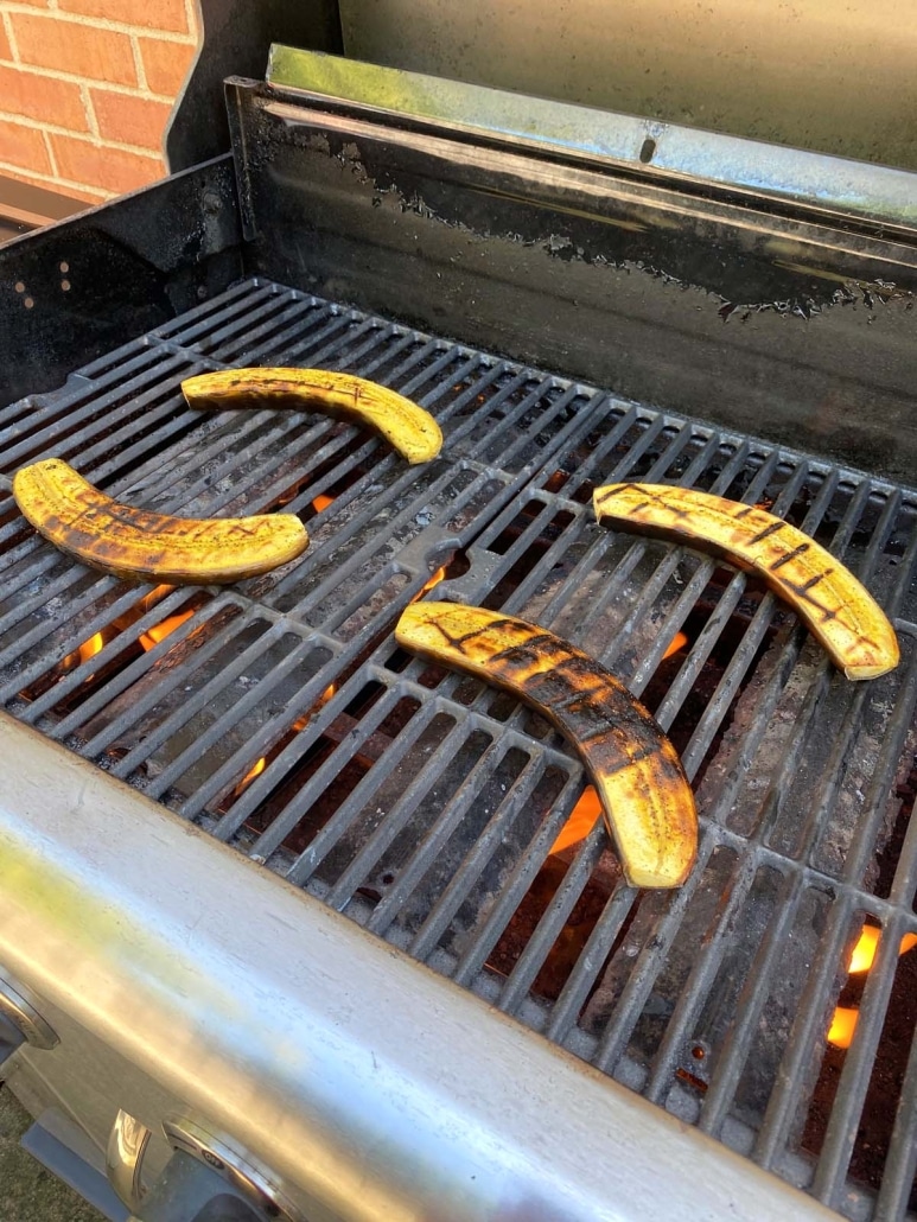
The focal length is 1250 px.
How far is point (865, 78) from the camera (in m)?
0.74
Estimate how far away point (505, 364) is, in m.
0.81
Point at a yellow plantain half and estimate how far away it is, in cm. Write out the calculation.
Position in the image: (766, 560)
Opposite edges: (607, 484), (899, 653)
Size in pixels = sqrt((899 - 607)**2 + (653 - 484)**2) = 337 px
Physical size ~ 17.0 cm
Distance = focal length * physical size / size in pixels = 1250 * 17.0 / 337 = 63.1 cm
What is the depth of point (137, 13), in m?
0.94
